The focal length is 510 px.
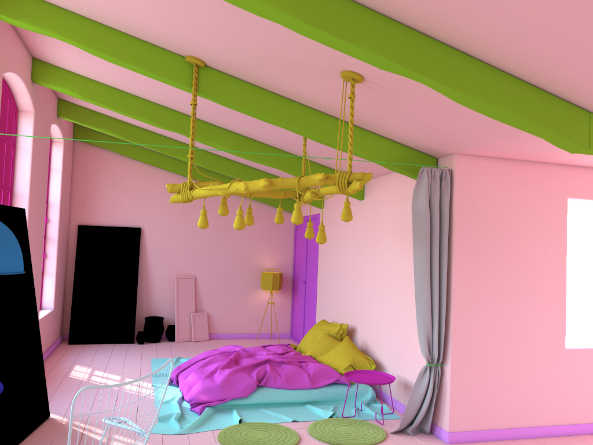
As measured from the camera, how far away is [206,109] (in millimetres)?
6339

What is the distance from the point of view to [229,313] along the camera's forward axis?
1060 centimetres

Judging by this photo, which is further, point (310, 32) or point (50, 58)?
point (50, 58)

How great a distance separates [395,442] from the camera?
16.8 ft

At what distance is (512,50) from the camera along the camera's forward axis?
319cm

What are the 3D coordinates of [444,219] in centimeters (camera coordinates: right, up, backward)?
(152, 9, -527)

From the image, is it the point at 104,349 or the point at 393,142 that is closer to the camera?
the point at 393,142

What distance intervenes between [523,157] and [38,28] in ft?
15.8

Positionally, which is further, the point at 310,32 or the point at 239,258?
the point at 239,258

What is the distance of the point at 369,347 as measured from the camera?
7.07 m

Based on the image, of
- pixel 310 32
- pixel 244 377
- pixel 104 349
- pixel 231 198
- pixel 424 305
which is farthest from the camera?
pixel 231 198

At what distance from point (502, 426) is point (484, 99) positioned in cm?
359

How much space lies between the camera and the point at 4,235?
2.58 m

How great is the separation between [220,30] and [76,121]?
4.99m

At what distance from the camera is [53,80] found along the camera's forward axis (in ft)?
21.0

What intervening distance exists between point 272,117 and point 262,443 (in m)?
3.15

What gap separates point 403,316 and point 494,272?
1.27m

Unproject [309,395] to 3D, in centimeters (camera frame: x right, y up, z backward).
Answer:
(16, -203, -624)

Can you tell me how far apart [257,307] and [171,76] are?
6689 mm

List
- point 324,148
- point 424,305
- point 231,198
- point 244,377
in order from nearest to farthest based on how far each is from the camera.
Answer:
point 424,305 < point 244,377 < point 324,148 < point 231,198

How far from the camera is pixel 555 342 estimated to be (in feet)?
18.2

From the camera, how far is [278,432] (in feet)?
17.0

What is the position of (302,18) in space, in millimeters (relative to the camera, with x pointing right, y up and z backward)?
(36, 1253, -3072)
